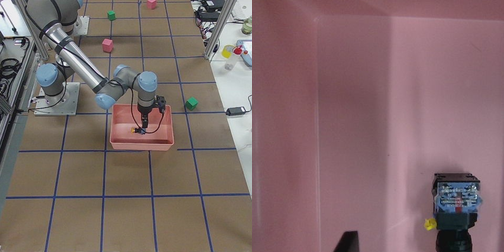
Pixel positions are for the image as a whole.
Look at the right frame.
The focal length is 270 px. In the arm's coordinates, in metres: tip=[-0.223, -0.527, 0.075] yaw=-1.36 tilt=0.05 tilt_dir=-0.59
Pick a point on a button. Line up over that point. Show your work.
Button: pixel (456, 223)
Spot straight below the gripper: (432, 215)
Gap right in the picture ≈ 0.016 m
Gap up in the picture ≈ -0.005 m
Picture right, in the arm's axes = (cos(yaw), sin(yaw)) = (cos(-1.36), sin(-1.36)) = (0.209, -0.978)
Picture up, in the arm's axes = (-sin(yaw), cos(yaw)) = (0.978, 0.209)
Move = gap right × picture right + gap up × picture up = 0.016 × (0.209, -0.978) + (-0.005) × (0.978, 0.209) = (-0.002, -0.017) m
Target = tip + move = (-0.223, -0.527) + (-0.002, -0.017) = (-0.225, -0.544) m
Length of the move = √((-0.002)² + (-0.017)²) = 0.017 m
Lined up already (within 0.02 m)? 0.017 < 0.02, so yes
